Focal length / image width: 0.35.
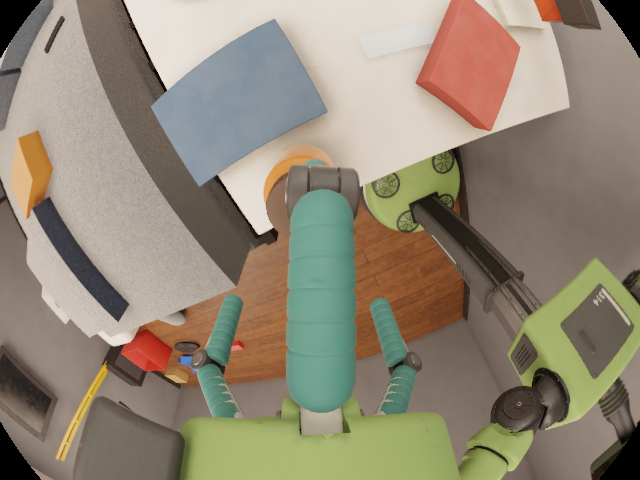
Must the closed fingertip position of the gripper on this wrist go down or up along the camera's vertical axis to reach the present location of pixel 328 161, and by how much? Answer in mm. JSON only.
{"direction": "up", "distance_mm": 109}

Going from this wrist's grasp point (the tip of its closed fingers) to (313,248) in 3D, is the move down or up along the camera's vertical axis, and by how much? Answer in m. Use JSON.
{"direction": "up", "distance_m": 0.016}

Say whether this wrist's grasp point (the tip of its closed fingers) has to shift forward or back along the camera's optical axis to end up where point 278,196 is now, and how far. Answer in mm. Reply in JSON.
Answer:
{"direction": "forward", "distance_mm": 71}

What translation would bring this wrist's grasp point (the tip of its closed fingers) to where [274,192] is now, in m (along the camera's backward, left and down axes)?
(-0.069, 0.035, -0.062)

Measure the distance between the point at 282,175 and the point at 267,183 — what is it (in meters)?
0.029

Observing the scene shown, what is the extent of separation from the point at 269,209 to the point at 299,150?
94 mm

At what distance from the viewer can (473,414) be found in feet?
3.927

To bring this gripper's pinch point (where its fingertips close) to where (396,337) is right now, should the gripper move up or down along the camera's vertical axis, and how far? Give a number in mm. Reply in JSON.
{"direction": "down", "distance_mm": 39}

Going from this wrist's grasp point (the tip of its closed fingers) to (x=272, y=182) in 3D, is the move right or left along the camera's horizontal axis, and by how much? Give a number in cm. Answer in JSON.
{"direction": "left", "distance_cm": 4.3}

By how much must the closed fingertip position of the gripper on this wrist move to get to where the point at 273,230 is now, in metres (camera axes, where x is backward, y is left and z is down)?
(-1.012, 0.237, -0.068)

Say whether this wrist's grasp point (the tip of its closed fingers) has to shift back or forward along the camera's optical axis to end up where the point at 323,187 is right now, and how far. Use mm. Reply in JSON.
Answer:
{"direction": "back", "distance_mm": 84}

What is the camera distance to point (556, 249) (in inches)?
20.18

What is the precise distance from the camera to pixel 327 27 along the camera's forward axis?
21.0 centimetres

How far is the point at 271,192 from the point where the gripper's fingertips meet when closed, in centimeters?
10.0

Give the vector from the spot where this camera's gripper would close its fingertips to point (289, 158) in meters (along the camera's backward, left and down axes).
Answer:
(-0.090, 0.025, -0.103)

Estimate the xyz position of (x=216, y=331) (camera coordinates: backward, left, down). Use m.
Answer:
(-0.110, 0.059, 0.052)

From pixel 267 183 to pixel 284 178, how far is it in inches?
1.68

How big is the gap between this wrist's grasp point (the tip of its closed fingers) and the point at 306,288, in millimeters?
91

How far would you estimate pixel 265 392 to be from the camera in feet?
7.795

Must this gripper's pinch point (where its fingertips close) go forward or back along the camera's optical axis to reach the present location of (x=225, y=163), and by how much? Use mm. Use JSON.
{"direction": "forward", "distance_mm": 156}
